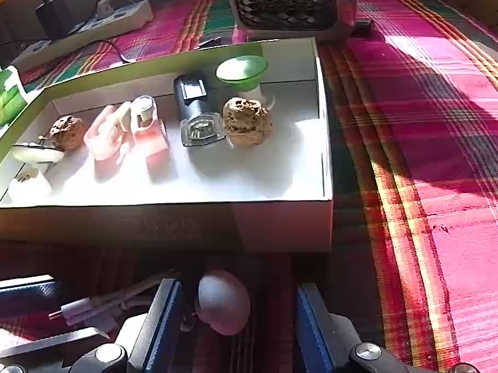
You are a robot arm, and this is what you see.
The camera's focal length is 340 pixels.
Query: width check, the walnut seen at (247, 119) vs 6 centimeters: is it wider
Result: no
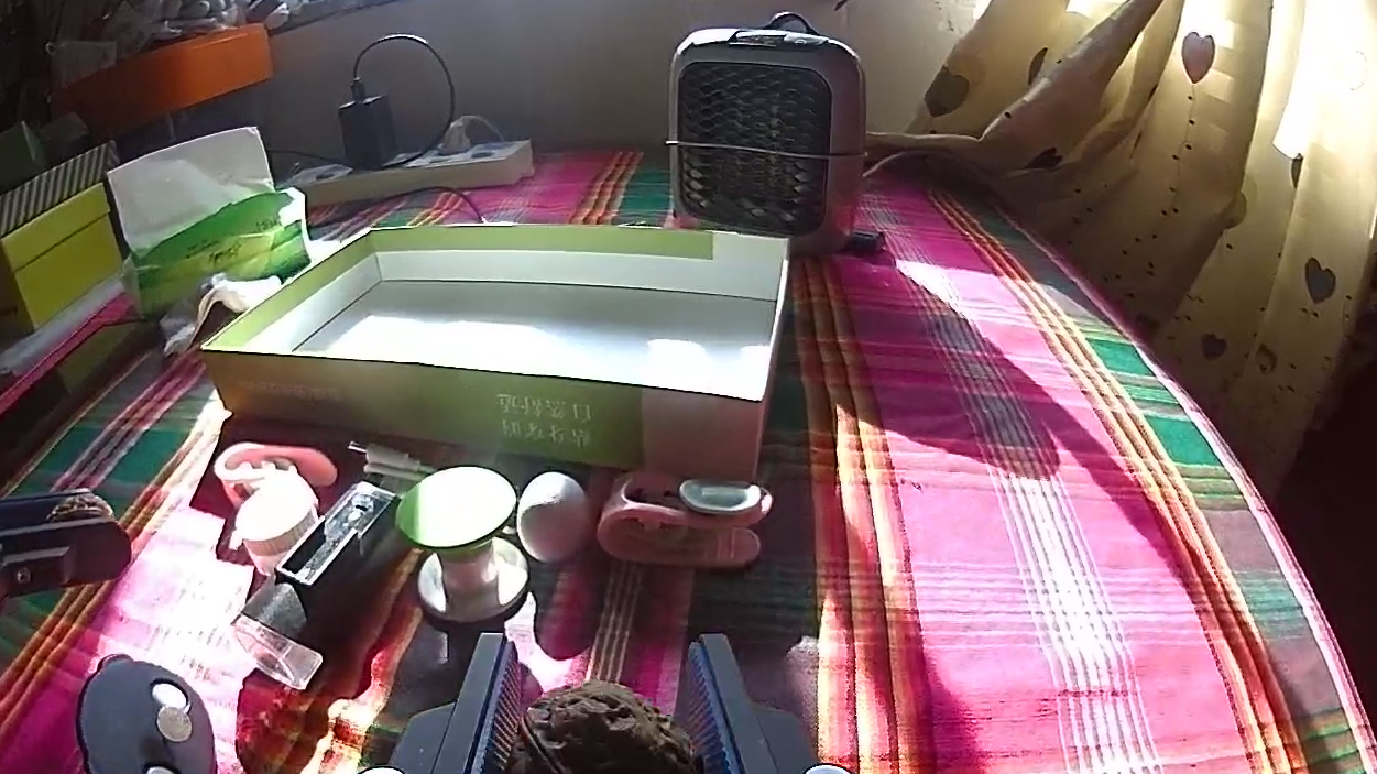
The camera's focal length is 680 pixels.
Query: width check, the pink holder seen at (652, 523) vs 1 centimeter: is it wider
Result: yes
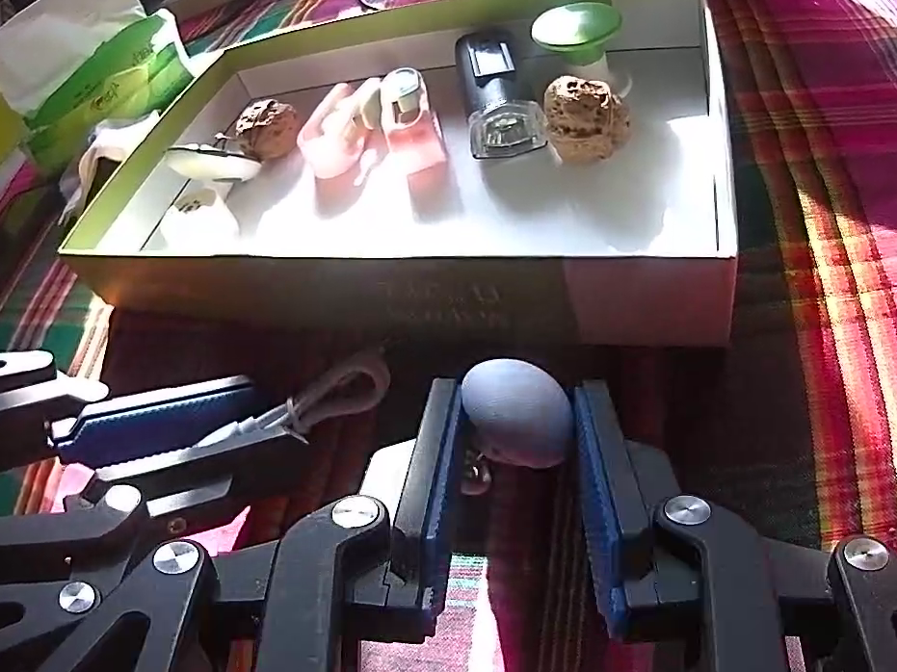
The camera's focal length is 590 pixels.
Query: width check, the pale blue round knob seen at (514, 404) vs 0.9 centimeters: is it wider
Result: yes
